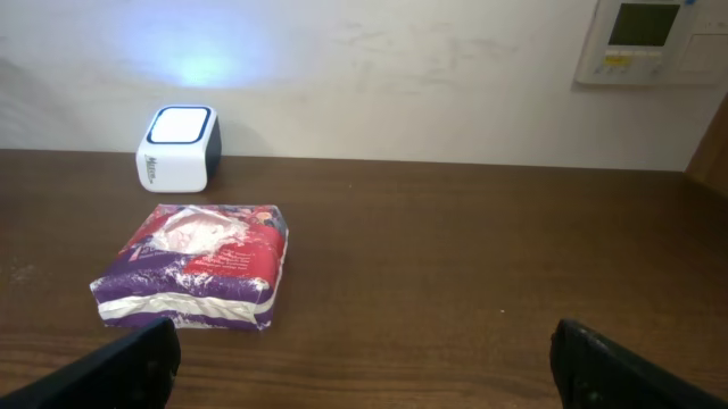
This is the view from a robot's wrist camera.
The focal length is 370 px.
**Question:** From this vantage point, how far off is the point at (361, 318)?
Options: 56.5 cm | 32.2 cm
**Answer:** 32.2 cm

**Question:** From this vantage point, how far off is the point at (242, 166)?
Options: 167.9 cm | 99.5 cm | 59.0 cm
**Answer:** 59.0 cm

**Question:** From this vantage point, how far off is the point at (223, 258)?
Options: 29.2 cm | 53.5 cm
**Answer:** 29.2 cm

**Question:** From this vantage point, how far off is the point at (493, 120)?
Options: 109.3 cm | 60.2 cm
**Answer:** 60.2 cm

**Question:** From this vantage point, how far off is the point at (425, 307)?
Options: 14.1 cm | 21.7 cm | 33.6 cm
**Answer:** 33.6 cm

